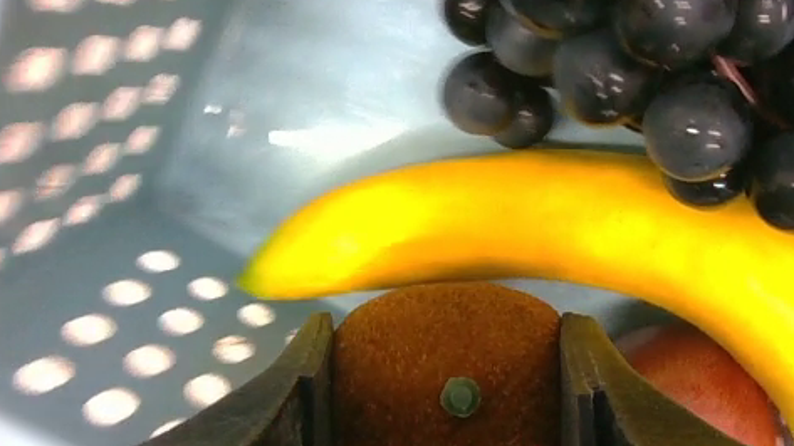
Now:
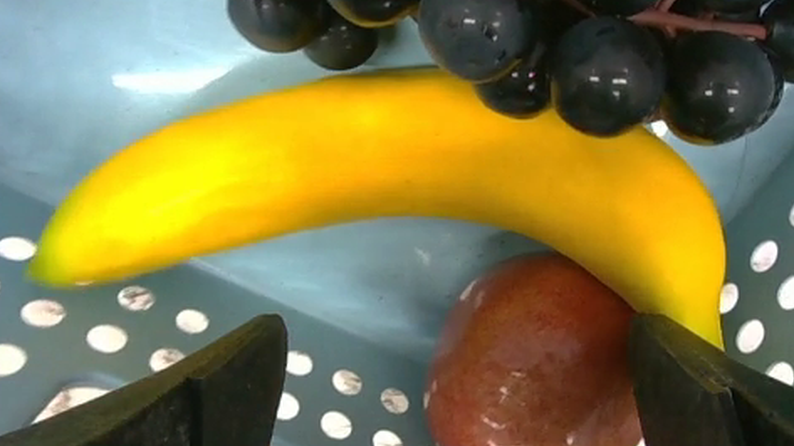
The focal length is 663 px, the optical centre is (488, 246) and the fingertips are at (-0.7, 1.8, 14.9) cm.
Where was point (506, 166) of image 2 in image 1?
[682, 250]
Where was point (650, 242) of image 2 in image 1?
out of view
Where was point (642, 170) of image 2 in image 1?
out of view
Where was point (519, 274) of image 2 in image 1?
[665, 344]
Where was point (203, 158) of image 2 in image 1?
[405, 211]
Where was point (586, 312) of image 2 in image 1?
[732, 388]
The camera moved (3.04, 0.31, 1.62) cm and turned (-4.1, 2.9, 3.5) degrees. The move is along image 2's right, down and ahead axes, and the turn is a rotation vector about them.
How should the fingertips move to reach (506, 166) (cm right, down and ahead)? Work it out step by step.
In image 1: (682, 250)
Lens distortion: small
Without the rotation = (682, 250) rotated by (4.1, -2.9, -3.5) degrees = (645, 192)
Disparity in x = 645 - 506 = 139 px
Pixels from centre = 645 - 488 = 157 px
Depth = (focal length · move right - pixels from centre · move ahead) / disparity = (663 · 3.04 - 157 · 1.62) / 139 = (2015.52 - 254.34) / 139 = 1761.18 / 139 = 12.7 cm
Right of the camera = (x - centre x) · depth / focal length = (506 - 488) · 12.7 / 663 = 0.3 cm
Down from the camera = (y - centre y) · depth / focal length = (166 - 246) · 12.7 / 663 = -1.5 cm
From the fingertips = (right, down, depth) - fingertips = (0.3, -1.5, 12.7) - (-0.7, 1.8, 14.9) = (1.0, -3.3, -2.2) cm
Between the fingers? no
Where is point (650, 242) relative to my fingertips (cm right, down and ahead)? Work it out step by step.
In image 1: out of view, so can't triangulate
Depth by eye ≈ 13.9 cm
Right of the camera = (x - centre x) · depth / focal length = (650 - 488) · 13.9 / 663 = 3.4 cm
Down from the camera = (y - centre y) · depth / focal length = (242 - 246) · 13.9 / 663 = -0.1 cm
From the fingertips = (right, down, depth) - fingertips = (3.4, -0.1, 13.9) - (-0.7, 1.8, 14.9) = (4.1, -1.9, -1.0) cm
Between the fingers? no
